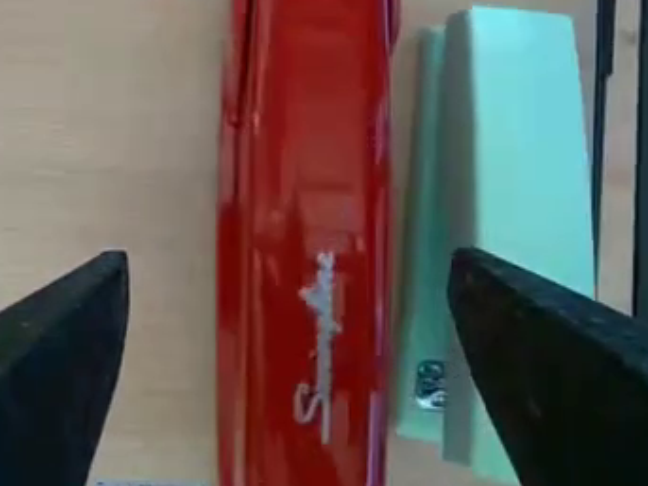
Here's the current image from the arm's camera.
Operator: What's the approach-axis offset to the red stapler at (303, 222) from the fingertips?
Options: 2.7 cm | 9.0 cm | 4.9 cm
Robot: 2.7 cm
